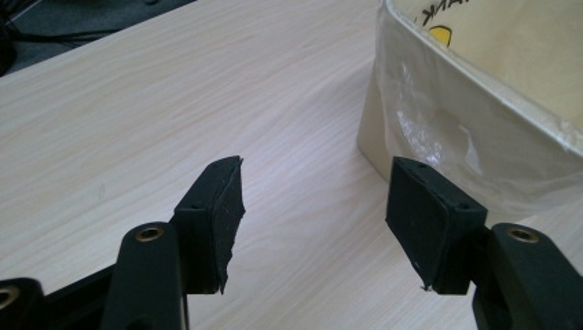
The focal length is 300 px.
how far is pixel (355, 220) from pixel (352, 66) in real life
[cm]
19.1 centimetres
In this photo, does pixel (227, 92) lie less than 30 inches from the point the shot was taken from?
yes
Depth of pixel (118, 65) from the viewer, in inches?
14.2 inches
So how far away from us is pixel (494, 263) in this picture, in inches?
2.5 inches
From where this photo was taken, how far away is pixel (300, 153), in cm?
29.6 centimetres
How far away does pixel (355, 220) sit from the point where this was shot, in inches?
10.3 inches
